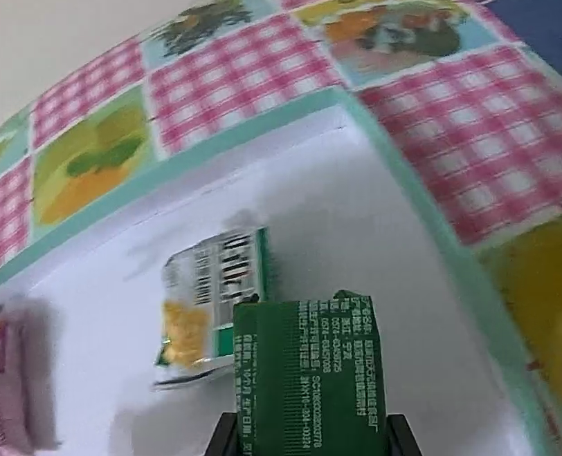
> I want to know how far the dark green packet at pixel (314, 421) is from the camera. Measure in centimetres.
10 cm
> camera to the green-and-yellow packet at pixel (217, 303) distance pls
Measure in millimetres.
171 mm
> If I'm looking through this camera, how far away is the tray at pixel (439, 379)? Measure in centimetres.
15 cm
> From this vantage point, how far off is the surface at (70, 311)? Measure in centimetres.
23 cm
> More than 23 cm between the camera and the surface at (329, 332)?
no
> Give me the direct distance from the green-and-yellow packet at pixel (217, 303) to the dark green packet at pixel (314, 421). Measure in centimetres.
8 cm
